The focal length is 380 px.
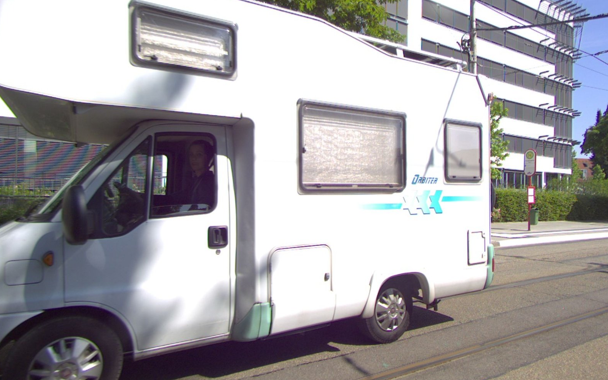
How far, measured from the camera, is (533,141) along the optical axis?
126 feet

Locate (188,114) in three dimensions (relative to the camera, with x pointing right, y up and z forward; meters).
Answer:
(-0.83, 0.52, 2.69)

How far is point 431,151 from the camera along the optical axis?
4050 mm

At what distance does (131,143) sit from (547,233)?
1666 cm

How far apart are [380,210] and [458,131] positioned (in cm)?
144

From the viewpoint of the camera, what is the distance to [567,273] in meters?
7.76

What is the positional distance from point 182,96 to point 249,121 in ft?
1.71

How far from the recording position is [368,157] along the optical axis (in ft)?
12.1

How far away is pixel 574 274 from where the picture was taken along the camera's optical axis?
7.60 metres

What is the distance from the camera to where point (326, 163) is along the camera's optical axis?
3.33 meters

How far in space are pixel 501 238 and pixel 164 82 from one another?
4174mm

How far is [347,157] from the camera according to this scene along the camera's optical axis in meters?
3.44

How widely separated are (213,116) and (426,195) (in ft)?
7.74

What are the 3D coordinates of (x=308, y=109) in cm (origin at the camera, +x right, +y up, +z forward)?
(4, 66, 324)

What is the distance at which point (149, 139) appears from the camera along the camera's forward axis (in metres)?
3.61

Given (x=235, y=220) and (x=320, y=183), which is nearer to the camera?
(x=235, y=220)

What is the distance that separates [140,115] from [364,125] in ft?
6.56

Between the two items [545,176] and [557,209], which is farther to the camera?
[545,176]

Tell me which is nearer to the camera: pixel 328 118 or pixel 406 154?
pixel 328 118

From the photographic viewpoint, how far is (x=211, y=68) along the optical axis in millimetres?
2670

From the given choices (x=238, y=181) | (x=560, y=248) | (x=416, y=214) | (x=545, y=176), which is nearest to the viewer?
(x=416, y=214)

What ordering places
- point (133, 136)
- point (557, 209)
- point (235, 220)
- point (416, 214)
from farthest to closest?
point (557, 209) → point (416, 214) → point (133, 136) → point (235, 220)

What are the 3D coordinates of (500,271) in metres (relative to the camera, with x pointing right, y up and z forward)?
(2.38, -0.95, 4.63)
